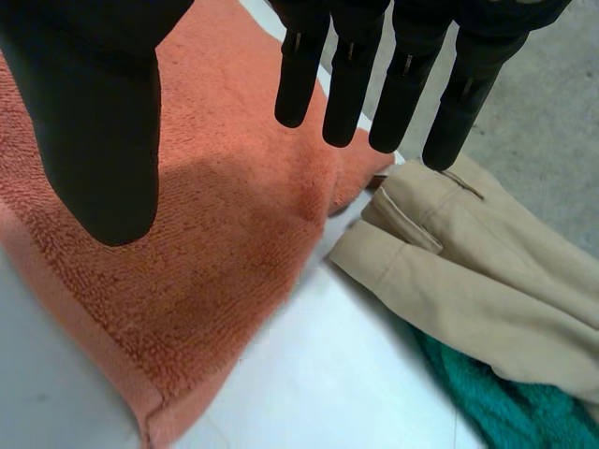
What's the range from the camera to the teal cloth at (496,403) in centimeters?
21.1
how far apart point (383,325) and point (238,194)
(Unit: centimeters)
11.9
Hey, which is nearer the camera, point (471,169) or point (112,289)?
point (112,289)
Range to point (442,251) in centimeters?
22.4
